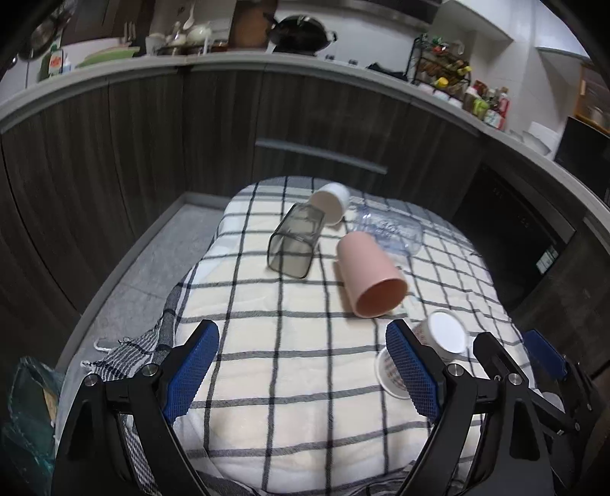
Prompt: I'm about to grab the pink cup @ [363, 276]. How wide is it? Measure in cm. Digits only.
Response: 6.6

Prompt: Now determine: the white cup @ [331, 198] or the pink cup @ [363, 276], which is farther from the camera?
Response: white cup

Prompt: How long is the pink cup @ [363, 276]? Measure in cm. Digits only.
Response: 12.1

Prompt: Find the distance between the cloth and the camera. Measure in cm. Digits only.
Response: 19.1

